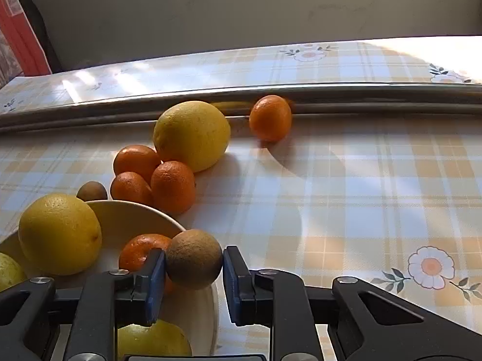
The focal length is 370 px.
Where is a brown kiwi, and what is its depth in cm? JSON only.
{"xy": [192, 255], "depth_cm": 12.9}
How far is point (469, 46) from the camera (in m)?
0.366
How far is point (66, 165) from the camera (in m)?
0.378
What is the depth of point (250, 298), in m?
0.094
